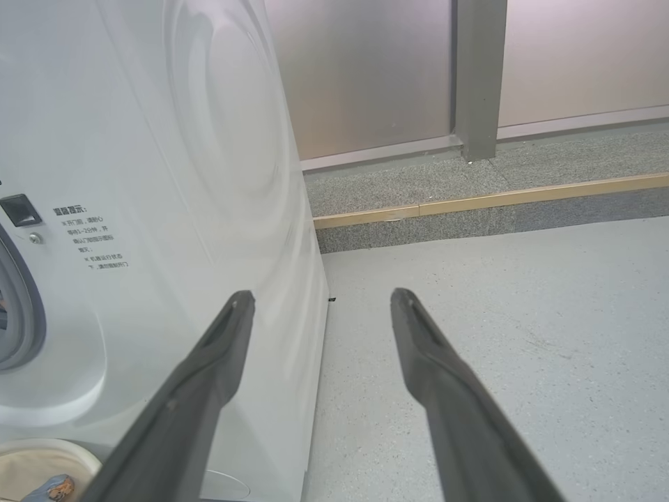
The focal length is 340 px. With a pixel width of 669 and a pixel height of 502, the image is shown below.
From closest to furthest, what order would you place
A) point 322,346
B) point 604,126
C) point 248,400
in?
point 248,400 → point 322,346 → point 604,126

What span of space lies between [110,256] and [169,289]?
0.139ft

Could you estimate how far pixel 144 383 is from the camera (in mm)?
290

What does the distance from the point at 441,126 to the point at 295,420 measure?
0.939m

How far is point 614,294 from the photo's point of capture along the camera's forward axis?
689 millimetres

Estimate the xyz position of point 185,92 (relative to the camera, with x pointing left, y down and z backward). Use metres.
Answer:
(0.115, -0.122, -0.256)

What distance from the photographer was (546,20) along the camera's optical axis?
906mm

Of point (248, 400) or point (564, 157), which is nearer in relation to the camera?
point (248, 400)

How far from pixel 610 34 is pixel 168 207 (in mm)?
1242

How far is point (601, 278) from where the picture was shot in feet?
2.407

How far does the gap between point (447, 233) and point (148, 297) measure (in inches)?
32.34

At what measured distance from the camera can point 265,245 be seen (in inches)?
15.97

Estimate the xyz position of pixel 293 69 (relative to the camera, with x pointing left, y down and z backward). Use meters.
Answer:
(0.121, -0.523, -0.973)

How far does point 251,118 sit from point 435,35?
78.0 cm

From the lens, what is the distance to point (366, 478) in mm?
484

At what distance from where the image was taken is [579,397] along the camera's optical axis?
0.531 metres

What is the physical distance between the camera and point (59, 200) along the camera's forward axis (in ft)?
0.634

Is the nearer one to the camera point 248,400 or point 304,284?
point 248,400

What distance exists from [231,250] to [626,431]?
591mm

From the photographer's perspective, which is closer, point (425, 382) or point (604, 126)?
point (425, 382)

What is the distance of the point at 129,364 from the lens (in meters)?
0.276

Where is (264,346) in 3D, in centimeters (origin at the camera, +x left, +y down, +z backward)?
(7.7, 10.5, -37.1)

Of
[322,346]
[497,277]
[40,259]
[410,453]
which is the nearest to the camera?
[40,259]
